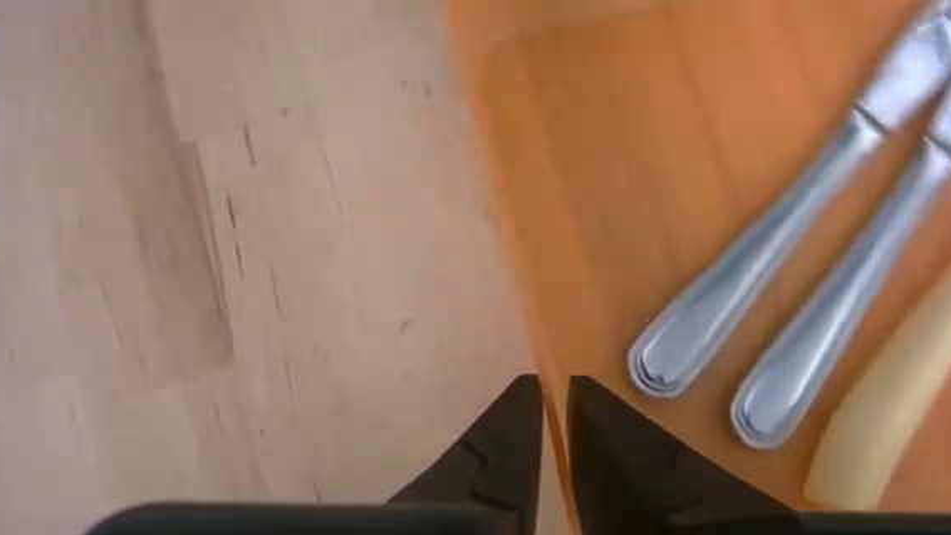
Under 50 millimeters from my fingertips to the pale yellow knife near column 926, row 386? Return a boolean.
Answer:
False
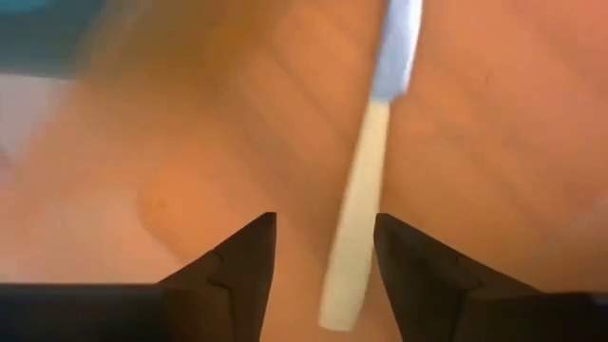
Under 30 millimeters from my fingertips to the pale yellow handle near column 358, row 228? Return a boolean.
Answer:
False
